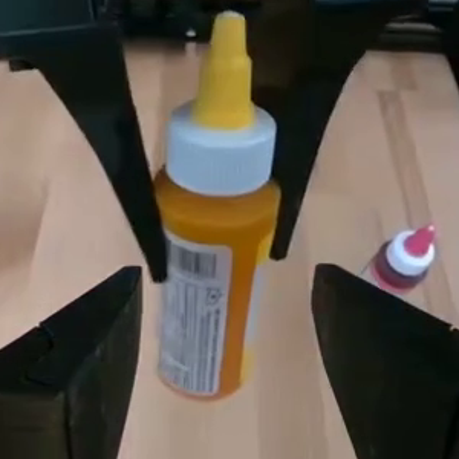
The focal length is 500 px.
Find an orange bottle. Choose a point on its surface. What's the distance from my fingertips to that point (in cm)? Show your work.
Where the fingertips would meet: at (234, 289), depth ≈ 11.0 cm
Orange bottle: at (216, 188), depth ≈ 12.6 cm
Ahead = object depth - fingertip depth = 12.6 - 11.0 = 1.6 cm
Right of the fingertips ≈ -0.3 cm
Down from the fingertips ≈ -2.2 cm
Total distance = √(ahead² + right² + down²) = √(1.6² + (-0.3)² + (-2.2)²) = 2.7 cm
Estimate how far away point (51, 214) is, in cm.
44.4
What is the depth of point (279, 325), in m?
0.393
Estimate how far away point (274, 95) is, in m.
0.143
